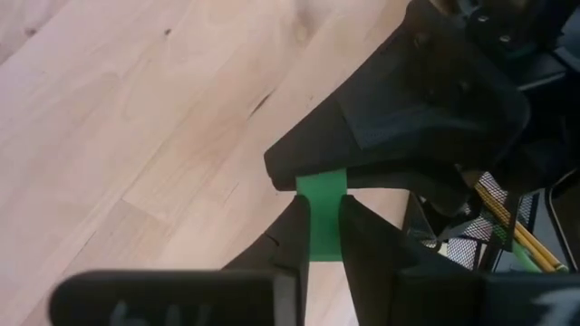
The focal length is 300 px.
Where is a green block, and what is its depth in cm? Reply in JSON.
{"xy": [321, 186], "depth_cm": 10.6}
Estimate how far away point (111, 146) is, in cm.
19.5
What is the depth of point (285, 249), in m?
0.066
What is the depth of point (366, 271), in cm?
7.4
